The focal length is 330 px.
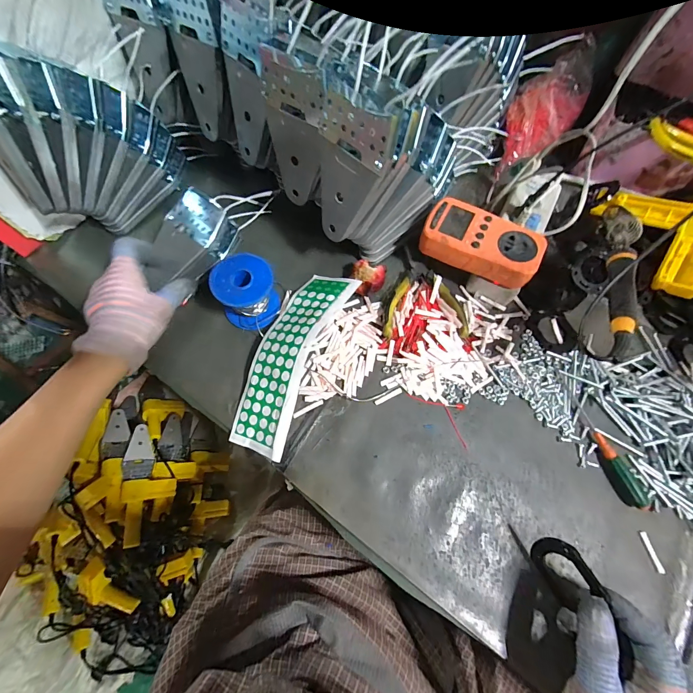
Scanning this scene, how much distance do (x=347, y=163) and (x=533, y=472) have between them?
0.348 m

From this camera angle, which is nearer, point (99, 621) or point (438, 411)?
point (438, 411)

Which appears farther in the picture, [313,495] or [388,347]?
[388,347]

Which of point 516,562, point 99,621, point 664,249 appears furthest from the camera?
point 99,621

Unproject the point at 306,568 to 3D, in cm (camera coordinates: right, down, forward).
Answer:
(-5.0, 27.8, 40.9)

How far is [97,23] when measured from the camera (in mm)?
345

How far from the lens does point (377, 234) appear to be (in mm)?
373

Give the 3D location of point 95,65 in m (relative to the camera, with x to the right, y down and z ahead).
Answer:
(-0.277, -0.310, 0.361)

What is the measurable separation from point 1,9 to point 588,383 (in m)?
0.672

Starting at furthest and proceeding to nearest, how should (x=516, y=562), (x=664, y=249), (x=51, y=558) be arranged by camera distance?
(x=51, y=558) → (x=664, y=249) → (x=516, y=562)

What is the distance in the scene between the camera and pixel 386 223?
1.189 ft

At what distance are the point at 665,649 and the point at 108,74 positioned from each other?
73.0cm

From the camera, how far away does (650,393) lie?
0.354m

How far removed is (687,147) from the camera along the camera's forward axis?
0.362m

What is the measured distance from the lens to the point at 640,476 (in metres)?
0.336

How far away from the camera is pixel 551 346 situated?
15.08 inches

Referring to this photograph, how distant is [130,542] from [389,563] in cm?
73.8

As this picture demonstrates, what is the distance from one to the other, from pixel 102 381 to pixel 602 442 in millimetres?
484

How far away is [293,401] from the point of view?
0.321 metres

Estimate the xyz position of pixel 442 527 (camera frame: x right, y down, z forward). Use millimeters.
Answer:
(93, 175, 316)

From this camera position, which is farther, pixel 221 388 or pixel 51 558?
pixel 51 558

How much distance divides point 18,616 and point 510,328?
1339 millimetres

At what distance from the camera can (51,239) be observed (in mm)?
421
